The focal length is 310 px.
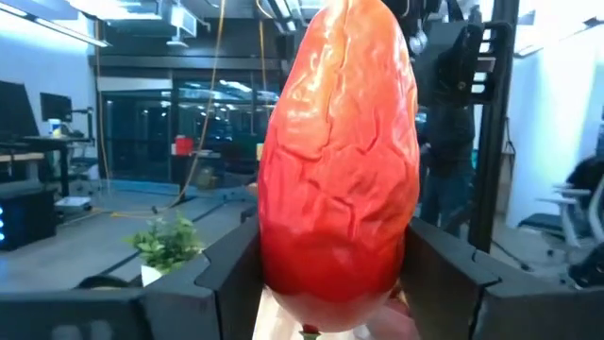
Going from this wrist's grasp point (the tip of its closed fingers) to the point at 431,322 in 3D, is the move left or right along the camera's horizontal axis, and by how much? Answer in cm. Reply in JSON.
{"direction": "right", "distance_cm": 2.3}

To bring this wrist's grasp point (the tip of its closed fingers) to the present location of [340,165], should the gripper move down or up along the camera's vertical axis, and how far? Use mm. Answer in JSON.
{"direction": "up", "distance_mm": 21}

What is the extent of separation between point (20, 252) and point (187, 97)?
2.948 metres

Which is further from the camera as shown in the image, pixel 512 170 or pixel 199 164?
pixel 199 164

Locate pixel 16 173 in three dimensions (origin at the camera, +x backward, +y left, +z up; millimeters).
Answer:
(-3155, 3001, -4)

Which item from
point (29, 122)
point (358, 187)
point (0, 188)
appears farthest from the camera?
point (29, 122)

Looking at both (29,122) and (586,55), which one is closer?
(586,55)

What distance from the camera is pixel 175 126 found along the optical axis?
4946 millimetres

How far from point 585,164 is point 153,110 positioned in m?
5.728

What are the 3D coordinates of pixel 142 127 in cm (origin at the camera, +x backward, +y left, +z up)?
(-500.5, 266.7, 74.1)

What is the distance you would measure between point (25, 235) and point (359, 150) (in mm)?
4044

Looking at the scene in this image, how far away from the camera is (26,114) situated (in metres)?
3.494

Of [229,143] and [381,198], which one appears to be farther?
[229,143]

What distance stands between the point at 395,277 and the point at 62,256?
11.579 ft

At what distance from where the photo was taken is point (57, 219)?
3.545m

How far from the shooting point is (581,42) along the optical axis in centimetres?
307.4

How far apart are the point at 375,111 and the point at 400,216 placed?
30 mm

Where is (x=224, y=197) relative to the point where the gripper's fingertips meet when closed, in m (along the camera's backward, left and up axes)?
(-4.864, 1.308, -0.386)

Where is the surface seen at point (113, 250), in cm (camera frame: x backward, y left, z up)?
(-292.6, 183.8, -75.1)

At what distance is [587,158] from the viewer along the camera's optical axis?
317.3cm

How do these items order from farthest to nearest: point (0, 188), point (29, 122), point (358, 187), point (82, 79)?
point (82, 79), point (29, 122), point (0, 188), point (358, 187)

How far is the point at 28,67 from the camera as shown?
3947 mm

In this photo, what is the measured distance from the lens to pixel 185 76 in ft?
15.882

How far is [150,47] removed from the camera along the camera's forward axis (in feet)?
15.864

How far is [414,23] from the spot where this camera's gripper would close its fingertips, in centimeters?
22.7

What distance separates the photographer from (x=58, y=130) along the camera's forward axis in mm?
3712

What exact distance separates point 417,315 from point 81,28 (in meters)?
5.876
